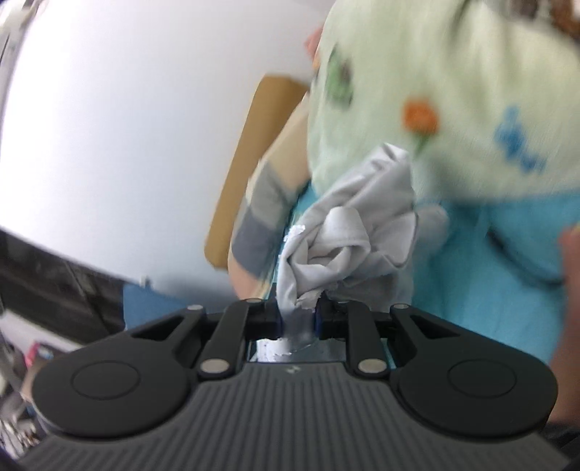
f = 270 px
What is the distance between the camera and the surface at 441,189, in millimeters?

approx. 271 millimeters

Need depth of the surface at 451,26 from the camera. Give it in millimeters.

approx. 165 millimeters

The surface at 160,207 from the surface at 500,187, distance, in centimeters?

approx. 123.3 centimeters

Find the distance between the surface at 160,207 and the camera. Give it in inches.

approx. 44.5 inches

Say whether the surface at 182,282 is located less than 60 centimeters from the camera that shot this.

nope

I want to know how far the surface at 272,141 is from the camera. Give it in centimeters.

approx. 98.6 centimeters

